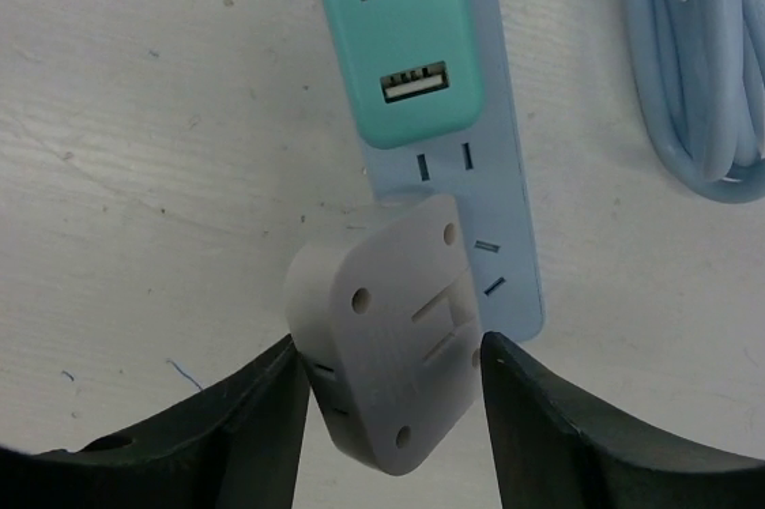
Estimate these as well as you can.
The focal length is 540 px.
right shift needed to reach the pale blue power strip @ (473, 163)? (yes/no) Yes
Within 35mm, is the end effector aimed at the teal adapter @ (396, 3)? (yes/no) No
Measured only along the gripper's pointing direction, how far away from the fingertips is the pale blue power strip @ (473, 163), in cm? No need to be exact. It's 4cm.
